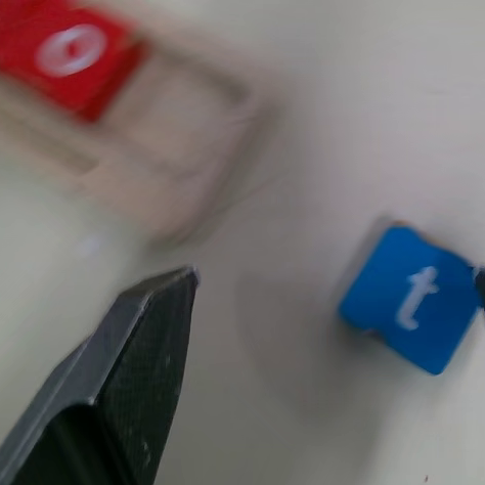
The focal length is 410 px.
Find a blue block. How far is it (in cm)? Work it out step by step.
Position in the image: (412, 296)
Edges: (365, 265), (467, 328)
Size in pixels = sqrt((467 - 365)^2 + (328 - 265)^2) = 120 px
True size ≈ 3.2 cm
Distance from the camera = focal length * true size / size in pixels = 410 * 3.2 / 120 = 10.9 cm
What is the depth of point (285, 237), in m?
0.12
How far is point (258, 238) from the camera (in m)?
0.12
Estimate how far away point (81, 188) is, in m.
0.11
